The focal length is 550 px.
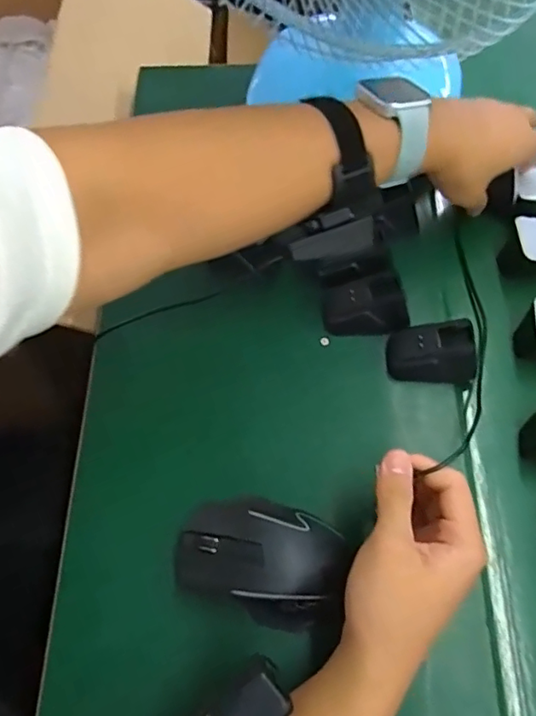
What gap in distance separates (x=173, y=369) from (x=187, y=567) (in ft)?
0.549

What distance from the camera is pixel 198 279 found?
18.49 inches

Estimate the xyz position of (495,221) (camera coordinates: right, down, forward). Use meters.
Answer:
(0.209, -0.124, 0.496)

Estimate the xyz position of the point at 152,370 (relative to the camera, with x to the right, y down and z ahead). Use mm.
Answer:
(-97, 12, 476)

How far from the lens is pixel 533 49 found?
36.08 inches

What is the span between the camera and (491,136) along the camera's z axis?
15.82 inches

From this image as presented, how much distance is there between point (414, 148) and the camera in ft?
1.210

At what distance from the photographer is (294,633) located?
14.62 inches

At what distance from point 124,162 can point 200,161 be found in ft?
0.142

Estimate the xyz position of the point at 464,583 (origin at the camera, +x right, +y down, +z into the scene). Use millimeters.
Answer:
(115, 132, 313)

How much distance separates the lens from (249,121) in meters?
0.331

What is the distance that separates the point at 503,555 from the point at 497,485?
0.052 m

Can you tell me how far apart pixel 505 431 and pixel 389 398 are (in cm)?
9.8

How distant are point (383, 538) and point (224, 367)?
0.214 meters

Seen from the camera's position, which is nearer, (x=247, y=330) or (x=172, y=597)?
(x=172, y=597)

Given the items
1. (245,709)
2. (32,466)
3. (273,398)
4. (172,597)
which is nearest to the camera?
(245,709)

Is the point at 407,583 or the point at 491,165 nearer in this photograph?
the point at 407,583

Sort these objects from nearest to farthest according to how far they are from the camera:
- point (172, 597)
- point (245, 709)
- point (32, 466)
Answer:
point (245, 709)
point (172, 597)
point (32, 466)

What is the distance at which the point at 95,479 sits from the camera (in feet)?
1.513

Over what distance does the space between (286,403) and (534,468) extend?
205 millimetres

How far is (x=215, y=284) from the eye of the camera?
470 millimetres

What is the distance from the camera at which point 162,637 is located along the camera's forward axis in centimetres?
38.4

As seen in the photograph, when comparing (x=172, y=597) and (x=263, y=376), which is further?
(x=263, y=376)
